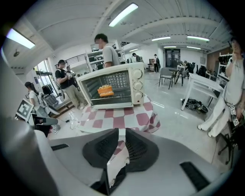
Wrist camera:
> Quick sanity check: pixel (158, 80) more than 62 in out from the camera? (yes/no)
Yes
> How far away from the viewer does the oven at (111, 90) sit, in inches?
15.7 in from the camera.
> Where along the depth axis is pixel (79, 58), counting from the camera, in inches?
Around 190.0 in.
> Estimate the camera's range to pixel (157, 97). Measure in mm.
Looks like 1648 mm.
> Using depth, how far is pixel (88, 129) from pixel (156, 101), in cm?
approx 166.6 cm
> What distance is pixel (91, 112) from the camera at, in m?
0.428 m or so.
